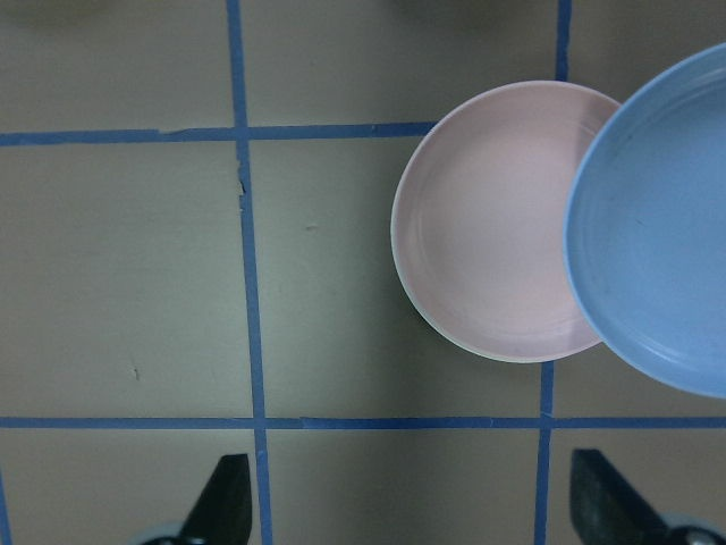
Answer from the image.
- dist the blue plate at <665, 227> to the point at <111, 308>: 17 inches
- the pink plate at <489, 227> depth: 16 inches
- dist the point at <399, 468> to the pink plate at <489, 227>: 9 inches
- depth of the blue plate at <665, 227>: 14 inches
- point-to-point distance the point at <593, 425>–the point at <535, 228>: 7 inches
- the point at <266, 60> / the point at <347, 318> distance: 8 inches
